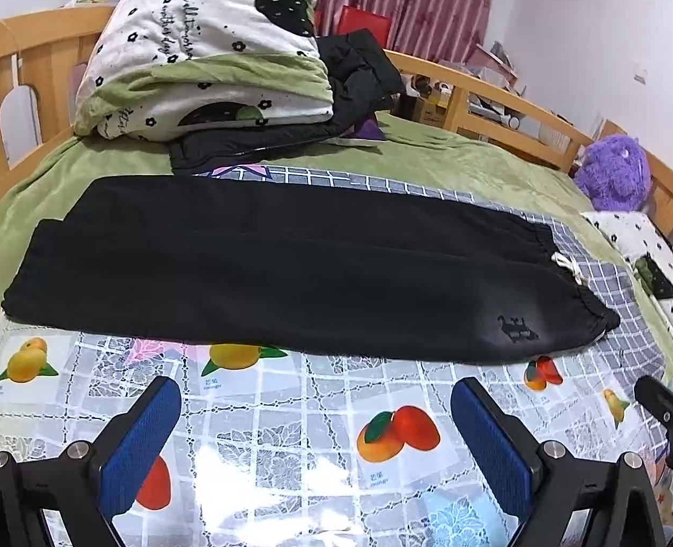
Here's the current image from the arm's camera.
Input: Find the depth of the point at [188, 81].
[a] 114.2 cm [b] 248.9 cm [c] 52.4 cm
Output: [c] 52.4 cm
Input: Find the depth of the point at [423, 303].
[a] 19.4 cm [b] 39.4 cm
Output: [b] 39.4 cm
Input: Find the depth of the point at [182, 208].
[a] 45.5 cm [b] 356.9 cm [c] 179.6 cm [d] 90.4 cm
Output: [a] 45.5 cm
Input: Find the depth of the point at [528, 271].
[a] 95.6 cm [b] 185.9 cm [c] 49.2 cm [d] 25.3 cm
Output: [c] 49.2 cm
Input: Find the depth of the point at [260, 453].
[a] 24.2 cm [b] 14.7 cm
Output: [a] 24.2 cm
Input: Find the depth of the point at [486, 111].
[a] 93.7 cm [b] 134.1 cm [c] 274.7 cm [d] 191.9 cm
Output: [d] 191.9 cm
